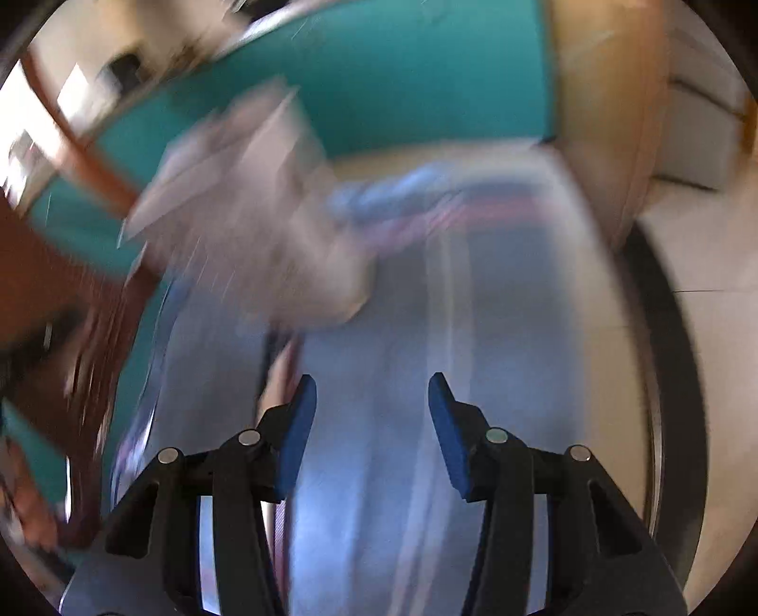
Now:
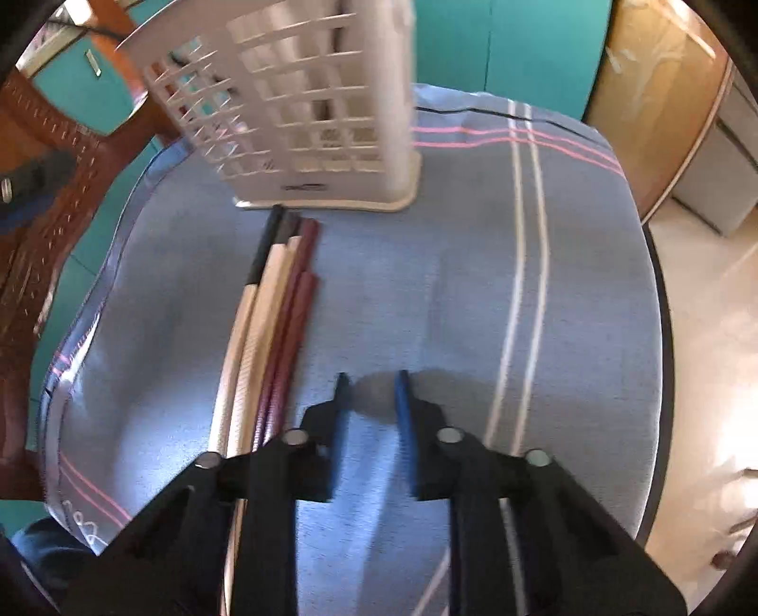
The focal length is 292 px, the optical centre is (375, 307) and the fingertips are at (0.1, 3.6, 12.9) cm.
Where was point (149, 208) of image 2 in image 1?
[176, 331]
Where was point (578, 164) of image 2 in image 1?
[493, 232]
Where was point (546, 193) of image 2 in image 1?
[460, 274]
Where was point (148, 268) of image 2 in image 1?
[183, 382]
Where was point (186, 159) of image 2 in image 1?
[195, 287]
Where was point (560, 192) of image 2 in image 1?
[472, 269]
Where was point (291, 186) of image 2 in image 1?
[274, 307]
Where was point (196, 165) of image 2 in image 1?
[203, 295]
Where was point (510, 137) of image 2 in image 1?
[425, 235]
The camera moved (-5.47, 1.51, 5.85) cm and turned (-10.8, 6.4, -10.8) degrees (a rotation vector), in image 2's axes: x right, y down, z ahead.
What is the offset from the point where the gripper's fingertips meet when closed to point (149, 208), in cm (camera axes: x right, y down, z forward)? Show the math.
Match in image 1: (176, 331)
Lens distortion: too large to triangulate
Depth ~ 17.7 cm
Right of the camera ~ -18.7 cm
Down from the camera ~ -8.2 cm
Offset = (right, down, depth) - fingertips = (-18.7, -8.2, 17.7) - (0.1, 3.6, 12.9) = (-18.8, -11.8, 4.8) cm
Between the fingers? no
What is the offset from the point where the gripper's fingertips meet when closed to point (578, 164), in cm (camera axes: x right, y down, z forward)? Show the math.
Match in image 1: (493, 232)
Lens distortion: too large to triangulate
Depth ~ 13.9 cm
Right of the camera ~ 13.3 cm
Down from the camera ~ -9.4 cm
Offset = (right, down, depth) - fingertips = (13.3, -9.4, 13.9) - (0.1, 3.6, 12.9) = (13.2, -13.0, 1.0) cm
Between the fingers? no
